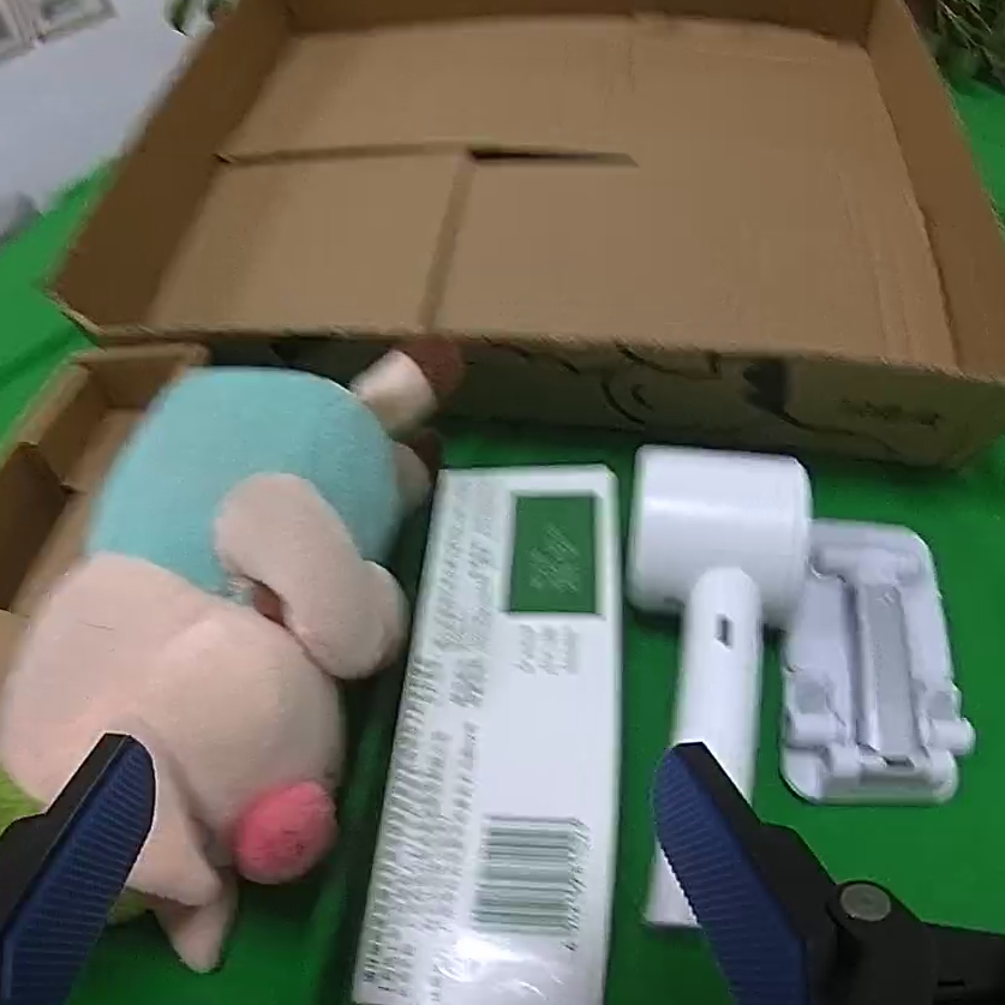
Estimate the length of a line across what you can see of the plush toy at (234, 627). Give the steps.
Physical size ≈ 8.8 cm
Opposite edges: (69, 571), (369, 674)
Apparent size = √((369 − 69)² + (674 − 571)²) = 317 px
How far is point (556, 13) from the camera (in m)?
0.43
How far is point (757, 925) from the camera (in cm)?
7.1
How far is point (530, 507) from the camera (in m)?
0.24
